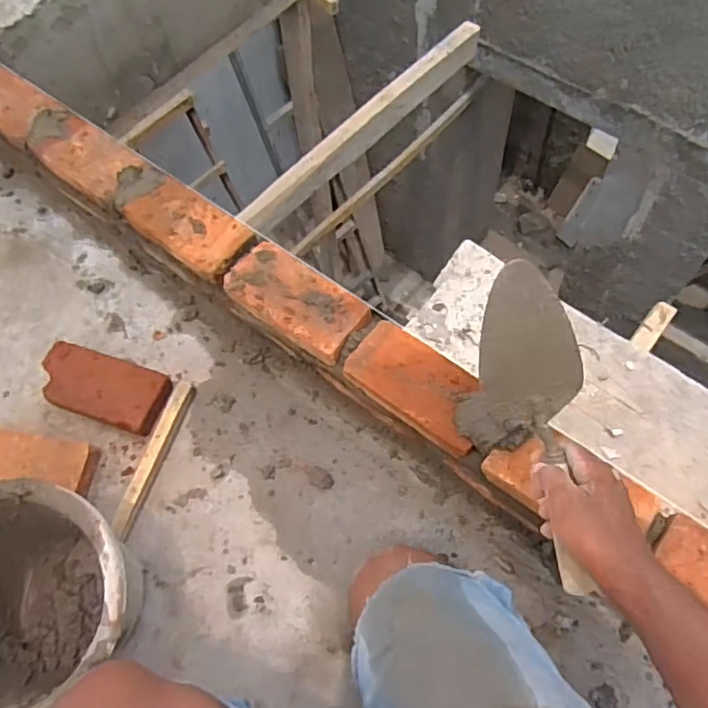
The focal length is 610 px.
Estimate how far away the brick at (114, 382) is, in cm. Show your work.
Edges: (42, 363), (163, 406)
True span ≈ 18.6 cm
Span in the image = √((163 − 42)² + (406 − 363)²) = 128 px
Depth = focal length × true span ÷ span in the image = 610 × 18.6 ÷ 128 = 88.6 cm
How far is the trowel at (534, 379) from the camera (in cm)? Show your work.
Edges: (540, 270), (561, 584)
True span ≈ 28.5 cm
Span in the image = √((561 − 540)² + (584 − 270)²) = 315 px
Depth = focal length × true span ÷ span in the image = 610 × 28.5 ÷ 315 = 55.2 cm
